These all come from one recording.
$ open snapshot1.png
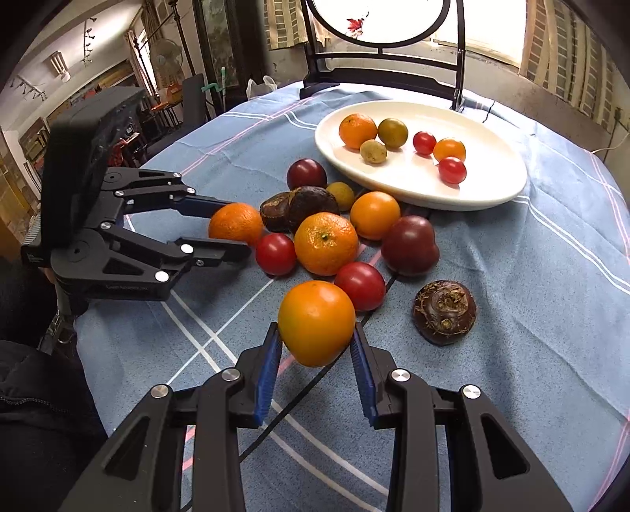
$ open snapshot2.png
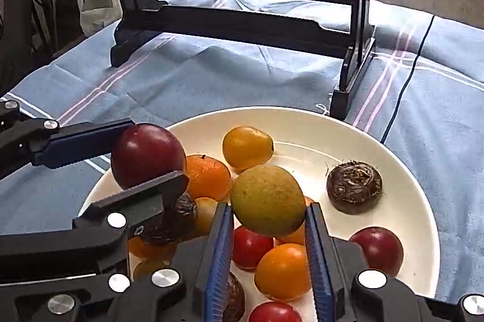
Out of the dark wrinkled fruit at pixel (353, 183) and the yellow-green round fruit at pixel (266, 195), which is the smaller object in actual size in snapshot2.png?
The yellow-green round fruit.
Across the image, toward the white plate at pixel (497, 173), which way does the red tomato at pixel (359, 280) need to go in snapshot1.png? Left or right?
Right.
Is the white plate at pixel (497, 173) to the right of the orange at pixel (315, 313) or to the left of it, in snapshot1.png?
Right.
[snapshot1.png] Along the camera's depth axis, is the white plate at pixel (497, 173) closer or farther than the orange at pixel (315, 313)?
Farther.
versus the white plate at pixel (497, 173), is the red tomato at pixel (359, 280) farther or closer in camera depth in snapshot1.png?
Closer.
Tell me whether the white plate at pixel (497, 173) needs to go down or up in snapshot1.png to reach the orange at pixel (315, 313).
Down.
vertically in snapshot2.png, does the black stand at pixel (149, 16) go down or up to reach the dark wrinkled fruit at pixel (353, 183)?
Down.
